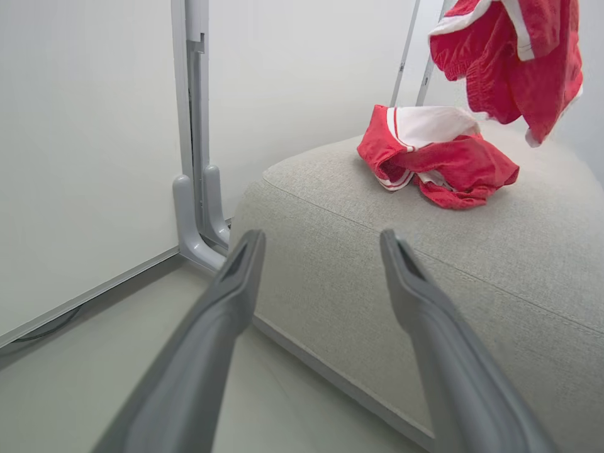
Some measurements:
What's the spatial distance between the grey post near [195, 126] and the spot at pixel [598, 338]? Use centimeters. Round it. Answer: 69
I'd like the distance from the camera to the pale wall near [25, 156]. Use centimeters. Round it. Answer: 43
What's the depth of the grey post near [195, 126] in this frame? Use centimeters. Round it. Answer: 64
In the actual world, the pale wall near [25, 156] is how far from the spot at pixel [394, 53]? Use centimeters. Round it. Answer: 128
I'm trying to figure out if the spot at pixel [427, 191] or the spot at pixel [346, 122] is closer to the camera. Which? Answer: spot at pixel [427, 191]
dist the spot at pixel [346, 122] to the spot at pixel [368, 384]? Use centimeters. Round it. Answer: 96
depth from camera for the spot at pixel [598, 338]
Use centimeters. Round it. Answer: 24
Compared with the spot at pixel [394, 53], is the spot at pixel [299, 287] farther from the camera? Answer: Nope.
